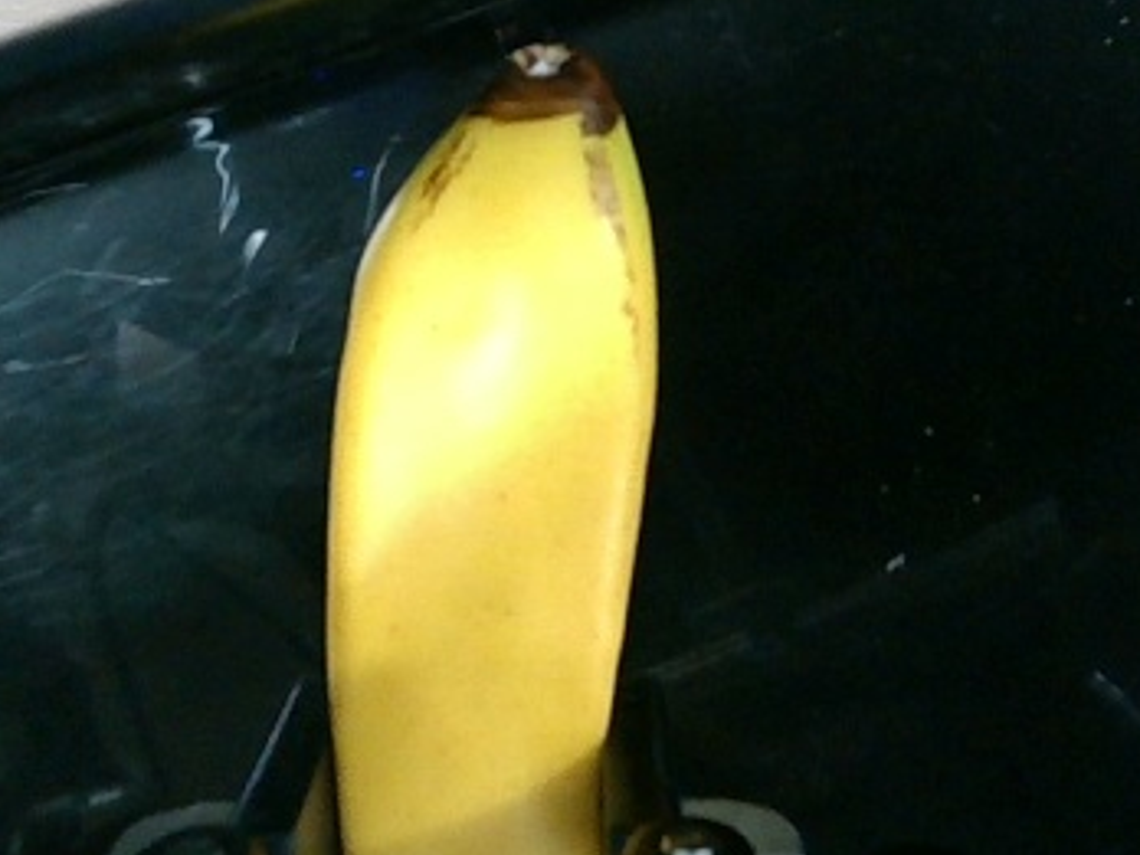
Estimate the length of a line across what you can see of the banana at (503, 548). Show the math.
Real span ≈ 3.2 cm
Edge pixels: (329, 532), (633, 560)
Span in the image = √((633 − 329)² + (560 − 532)²) = 305 px
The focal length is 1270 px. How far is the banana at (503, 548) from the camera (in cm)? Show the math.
Distance = focal length × real span ÷ span in the image = 1270 × 3.2 ÷ 305 = 13.3 cm
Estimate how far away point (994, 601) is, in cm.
22.5
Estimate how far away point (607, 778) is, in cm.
13.6
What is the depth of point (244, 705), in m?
0.209
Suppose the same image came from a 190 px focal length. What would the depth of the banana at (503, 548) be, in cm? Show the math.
Distance = focal length × real span ÷ span in the image = 190 × 3.2 ÷ 305 = 2.0 cm
